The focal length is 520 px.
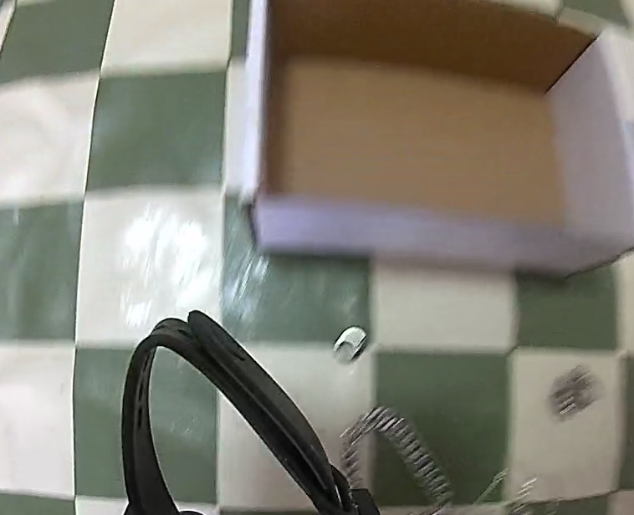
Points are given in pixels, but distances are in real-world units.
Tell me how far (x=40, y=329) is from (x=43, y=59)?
0.569 feet

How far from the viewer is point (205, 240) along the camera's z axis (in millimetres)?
256

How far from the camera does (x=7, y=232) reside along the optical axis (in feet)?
0.817

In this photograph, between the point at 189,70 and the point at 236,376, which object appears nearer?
the point at 236,376

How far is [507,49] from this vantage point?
26.0 centimetres

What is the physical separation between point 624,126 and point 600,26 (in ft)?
0.549

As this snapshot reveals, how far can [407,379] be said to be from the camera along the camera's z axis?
248 millimetres

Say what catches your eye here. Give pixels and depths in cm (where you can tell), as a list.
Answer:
- small ring [350, 344]
- checkered table [161, 151]: 26.6 cm
- thicker silver chain [401, 452]
- open cardboard box [422, 126]: 28.0 cm
- black wristband watch [221, 468]: 23.0 cm

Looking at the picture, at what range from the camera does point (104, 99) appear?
10.68 inches

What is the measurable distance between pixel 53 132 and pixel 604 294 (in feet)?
1.086

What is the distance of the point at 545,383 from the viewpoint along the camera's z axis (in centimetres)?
25.4

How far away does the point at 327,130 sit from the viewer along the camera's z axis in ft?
0.899

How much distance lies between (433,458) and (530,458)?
57 millimetres

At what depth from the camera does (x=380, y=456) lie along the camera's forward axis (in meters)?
0.238

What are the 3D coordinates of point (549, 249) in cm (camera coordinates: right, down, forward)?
(11.0, -0.8, 22.7)

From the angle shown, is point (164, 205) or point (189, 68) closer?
point (164, 205)

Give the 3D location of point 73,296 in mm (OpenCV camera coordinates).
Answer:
(-125, 17, 244)

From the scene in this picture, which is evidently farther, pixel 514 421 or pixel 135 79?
pixel 135 79
